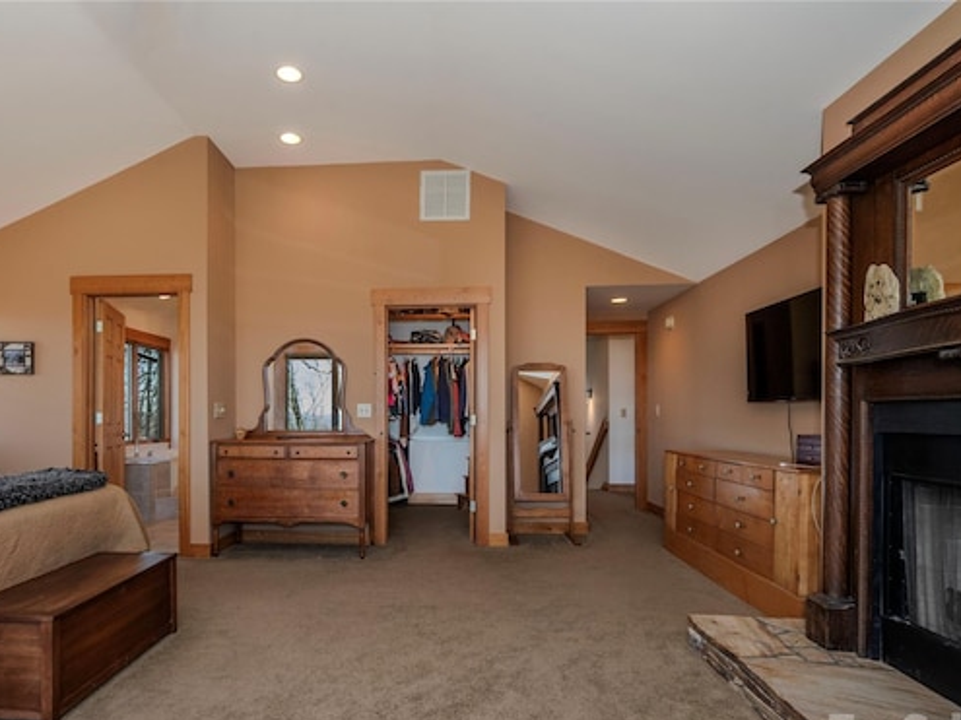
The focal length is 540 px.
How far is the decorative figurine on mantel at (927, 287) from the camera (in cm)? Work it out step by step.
Opposite edges: (927, 265), (927, 303)
Physical size ≈ 12.8 cm
Size in pixels = 303 - 265 = 38 px
Depth = focal length * physical size / size in pixels = 540 * 12.8 / 38 = 181.9 cm
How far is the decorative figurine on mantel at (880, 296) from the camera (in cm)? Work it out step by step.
Opposite edges: (879, 263), (879, 318)
Physical size ≈ 19.7 cm
Size in pixels = 318 - 263 = 55 px
Depth = focal length * physical size / size in pixels = 540 * 19.7 / 55 = 193.4 cm
